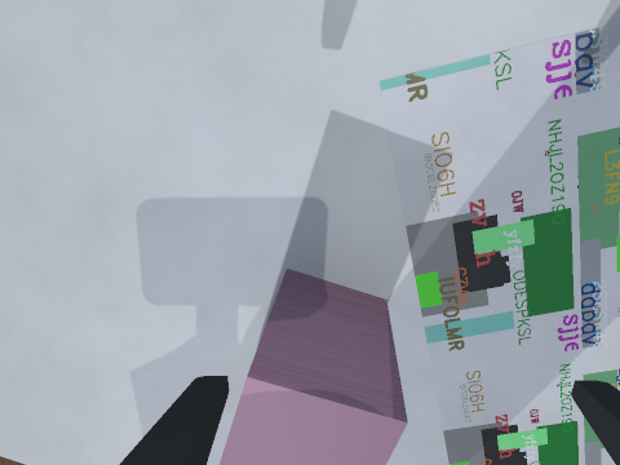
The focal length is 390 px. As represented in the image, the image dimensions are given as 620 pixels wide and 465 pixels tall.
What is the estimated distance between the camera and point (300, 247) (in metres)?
0.163

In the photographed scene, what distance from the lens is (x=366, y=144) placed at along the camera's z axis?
146mm

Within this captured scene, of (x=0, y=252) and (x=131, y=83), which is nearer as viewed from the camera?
(x=131, y=83)

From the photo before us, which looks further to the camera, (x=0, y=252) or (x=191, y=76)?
(x=0, y=252)

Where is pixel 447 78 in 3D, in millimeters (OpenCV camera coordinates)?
(50, -55, 134)

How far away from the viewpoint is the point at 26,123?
15.7 centimetres

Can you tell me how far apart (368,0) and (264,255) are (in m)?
0.103

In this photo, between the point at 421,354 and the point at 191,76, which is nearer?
the point at 191,76

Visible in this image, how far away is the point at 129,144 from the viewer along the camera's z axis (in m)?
0.155

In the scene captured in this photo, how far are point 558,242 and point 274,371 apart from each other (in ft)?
0.408

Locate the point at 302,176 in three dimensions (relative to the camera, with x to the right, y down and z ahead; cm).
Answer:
(-0.2, -2.2, 15.2)

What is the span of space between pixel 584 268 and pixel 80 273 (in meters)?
0.216

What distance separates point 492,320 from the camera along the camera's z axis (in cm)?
16.5

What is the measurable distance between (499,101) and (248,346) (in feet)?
0.486

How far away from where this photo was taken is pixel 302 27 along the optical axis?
0.442 feet

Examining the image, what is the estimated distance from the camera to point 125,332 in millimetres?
186

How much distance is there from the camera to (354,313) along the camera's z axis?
5.86 inches
